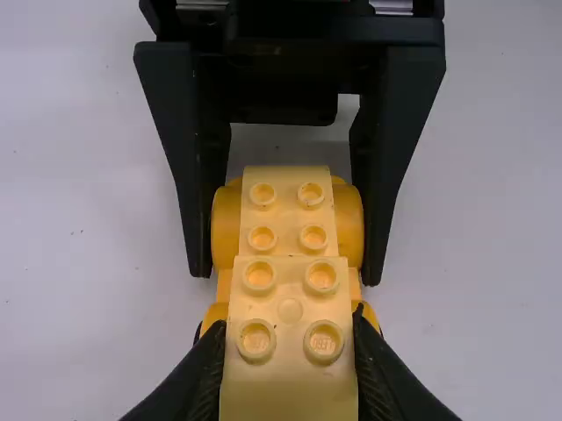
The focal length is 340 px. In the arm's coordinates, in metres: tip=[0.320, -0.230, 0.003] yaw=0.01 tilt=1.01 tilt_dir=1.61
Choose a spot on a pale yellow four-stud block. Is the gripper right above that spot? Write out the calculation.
Pale yellow four-stud block: at (290, 387)
Going straight down, the gripper lands at: (290, 338)
Gap right in the picture ≈ 0.001 m
Gap up in the picture ≈ -0.013 m
Picture right, in the arm's axes = (cos(yaw), sin(yaw)) = (cos(0.01), sin(0.01)) = (1.000, 0.010)
Picture up, in the arm's axes = (-sin(yaw), cos(yaw)) = (-0.010, 1.000)
Move = gap right × picture right + gap up × picture up = 0.001 × (1.000, 0.010) + (-0.013) × (-0.010, 1.000) = (0.001, -0.013) m
New position = tip + move = (0.320, -0.230) + (0.001, -0.013) = (0.321, -0.243) m
Distance to move = √(0.001² + (-0.013)²) = 0.013 m
Lined up (within 0.02 m)? 0.013 < 0.02, so yes
